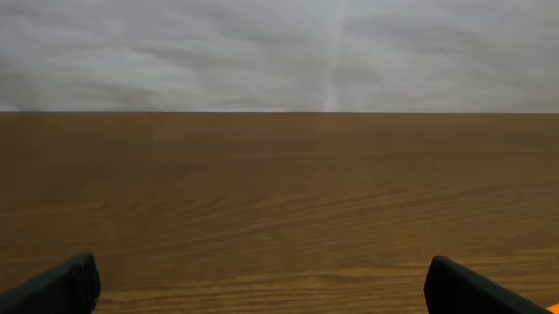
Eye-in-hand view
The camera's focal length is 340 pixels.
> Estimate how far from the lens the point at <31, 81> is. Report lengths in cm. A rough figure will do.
About 54 cm
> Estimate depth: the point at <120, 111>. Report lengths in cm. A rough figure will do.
About 60 cm
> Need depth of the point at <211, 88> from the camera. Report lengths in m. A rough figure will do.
About 0.62 m
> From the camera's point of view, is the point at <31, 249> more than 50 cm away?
No
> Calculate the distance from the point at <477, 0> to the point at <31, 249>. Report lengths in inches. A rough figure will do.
About 31 in
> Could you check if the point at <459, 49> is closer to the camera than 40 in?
Yes
